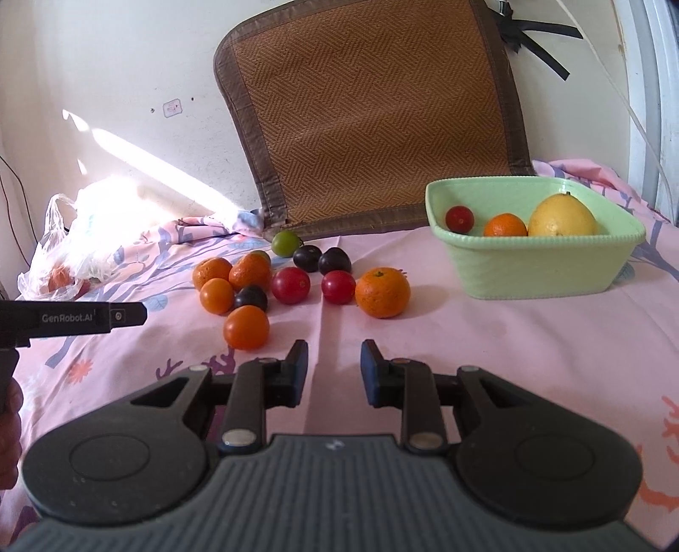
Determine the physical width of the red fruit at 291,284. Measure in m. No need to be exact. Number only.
0.03

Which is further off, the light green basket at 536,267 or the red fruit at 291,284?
red fruit

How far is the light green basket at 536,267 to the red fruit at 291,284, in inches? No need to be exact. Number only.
7

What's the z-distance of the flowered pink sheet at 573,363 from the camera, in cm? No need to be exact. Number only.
13

